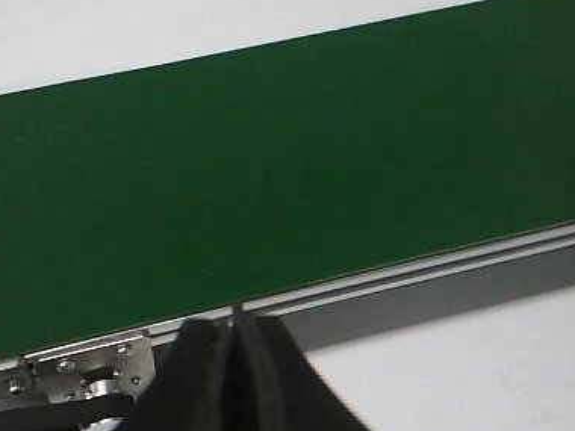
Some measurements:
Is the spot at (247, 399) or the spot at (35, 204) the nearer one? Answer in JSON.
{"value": "spot at (247, 399)"}
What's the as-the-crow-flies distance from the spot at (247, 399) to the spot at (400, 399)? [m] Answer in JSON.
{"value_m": 0.282}
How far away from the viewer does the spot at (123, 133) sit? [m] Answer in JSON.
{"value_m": 0.370}
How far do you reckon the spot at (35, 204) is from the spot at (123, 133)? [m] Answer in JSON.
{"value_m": 0.058}
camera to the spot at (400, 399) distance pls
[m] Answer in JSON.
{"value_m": 0.372}
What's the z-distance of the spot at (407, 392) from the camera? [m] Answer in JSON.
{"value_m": 0.375}
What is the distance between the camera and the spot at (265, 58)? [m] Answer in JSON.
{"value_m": 0.403}
